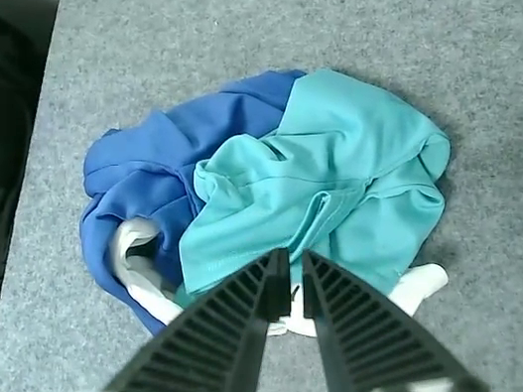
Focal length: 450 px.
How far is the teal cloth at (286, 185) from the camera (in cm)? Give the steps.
Physical span ~ 16.2 cm
Endpoints: (196, 190), (437, 177)
Apparent span = sqrt((437 - 196)**2 + (190 - 177)**2) = 241 px
Depth = focal length * physical span / apparent span = 450 * 16.2 / 241 = 30.2 cm
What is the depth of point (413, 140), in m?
0.295
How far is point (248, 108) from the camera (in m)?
0.338
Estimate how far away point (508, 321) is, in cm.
29.1
